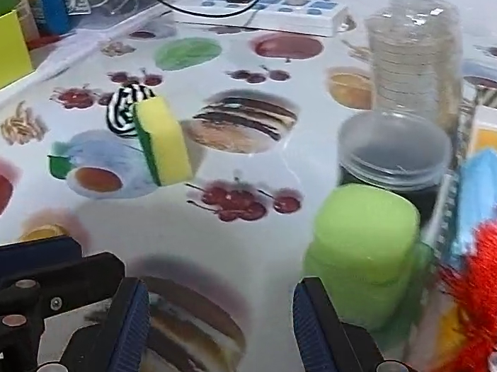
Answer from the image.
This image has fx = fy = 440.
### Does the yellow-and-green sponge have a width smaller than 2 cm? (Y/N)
N

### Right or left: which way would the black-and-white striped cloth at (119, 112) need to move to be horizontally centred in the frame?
right

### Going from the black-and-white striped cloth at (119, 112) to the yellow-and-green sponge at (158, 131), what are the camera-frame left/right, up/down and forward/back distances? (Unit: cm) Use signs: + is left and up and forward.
[-5.1, -3.0, -9.8]

